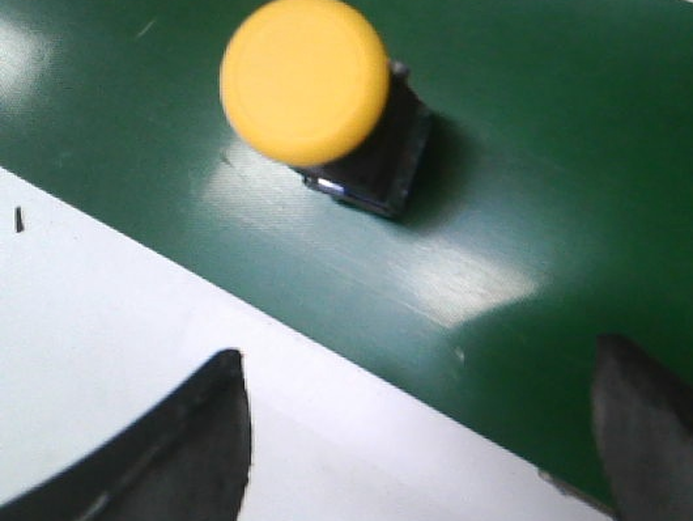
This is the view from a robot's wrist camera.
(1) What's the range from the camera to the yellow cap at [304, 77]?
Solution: Looks like 12.6 centimeters.
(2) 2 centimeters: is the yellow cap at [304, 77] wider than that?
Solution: Yes
